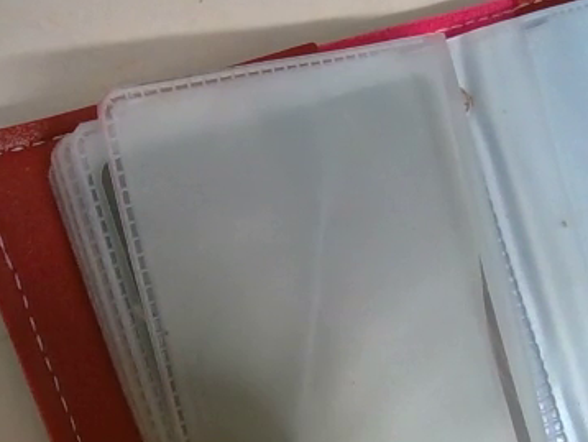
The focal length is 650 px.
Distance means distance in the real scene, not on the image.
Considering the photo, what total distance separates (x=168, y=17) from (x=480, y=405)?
7.9cm

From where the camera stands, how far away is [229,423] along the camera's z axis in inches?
3.43

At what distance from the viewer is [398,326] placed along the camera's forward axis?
0.326ft

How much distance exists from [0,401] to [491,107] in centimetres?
9.2

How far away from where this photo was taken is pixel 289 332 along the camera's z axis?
0.300ft

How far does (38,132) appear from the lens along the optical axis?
0.091m

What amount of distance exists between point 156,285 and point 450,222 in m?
0.049

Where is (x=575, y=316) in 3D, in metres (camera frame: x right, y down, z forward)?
(0.050, 0.017, 0.118)

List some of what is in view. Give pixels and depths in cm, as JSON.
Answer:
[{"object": "card holder", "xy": [283, 285], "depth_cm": 9.2}]

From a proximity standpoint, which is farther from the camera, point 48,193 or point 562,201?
point 562,201

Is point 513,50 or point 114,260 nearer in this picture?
point 114,260

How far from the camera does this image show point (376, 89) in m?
0.104

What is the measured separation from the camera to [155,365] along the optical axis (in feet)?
0.277

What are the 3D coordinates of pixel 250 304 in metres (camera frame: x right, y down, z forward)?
(-0.006, 0.012, 0.089)

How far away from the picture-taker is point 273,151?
3.69 inches

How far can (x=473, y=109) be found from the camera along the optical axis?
11.4cm
